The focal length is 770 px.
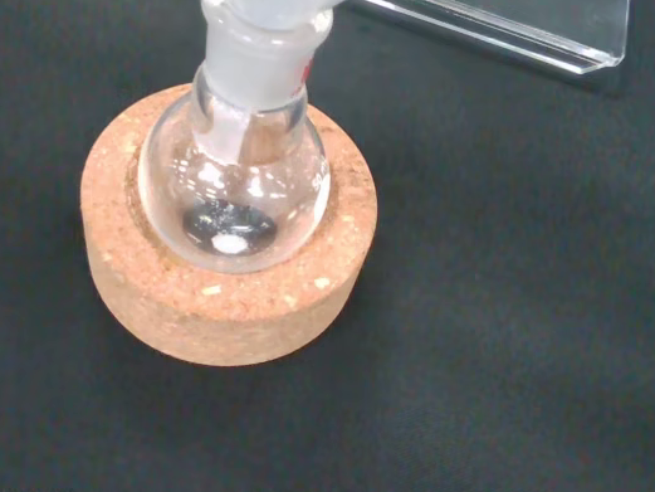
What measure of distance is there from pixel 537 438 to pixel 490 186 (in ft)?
0.280

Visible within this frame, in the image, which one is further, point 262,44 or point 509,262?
point 509,262

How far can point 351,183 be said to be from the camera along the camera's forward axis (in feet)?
0.681

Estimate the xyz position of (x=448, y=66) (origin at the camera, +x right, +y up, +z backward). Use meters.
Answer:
(0.045, 0.067, -0.286)

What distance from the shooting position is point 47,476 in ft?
0.601

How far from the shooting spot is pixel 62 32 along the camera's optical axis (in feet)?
0.847

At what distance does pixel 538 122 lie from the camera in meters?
0.279

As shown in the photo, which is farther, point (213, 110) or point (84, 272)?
point (84, 272)

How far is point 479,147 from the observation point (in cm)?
26.6

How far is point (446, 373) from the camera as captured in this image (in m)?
0.218

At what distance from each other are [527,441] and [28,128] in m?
0.172

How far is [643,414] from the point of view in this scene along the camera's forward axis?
22.3 centimetres

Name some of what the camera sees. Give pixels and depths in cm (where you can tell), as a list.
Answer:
- round-bottom flask (235, 180): 18.0 cm
- cork ring (228, 290)

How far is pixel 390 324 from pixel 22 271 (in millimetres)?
103

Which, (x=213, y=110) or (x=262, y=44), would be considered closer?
(x=262, y=44)

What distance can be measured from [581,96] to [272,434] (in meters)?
0.177

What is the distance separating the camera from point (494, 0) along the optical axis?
301 mm

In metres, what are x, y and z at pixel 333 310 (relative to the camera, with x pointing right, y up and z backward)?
(0.002, -0.017, -0.205)
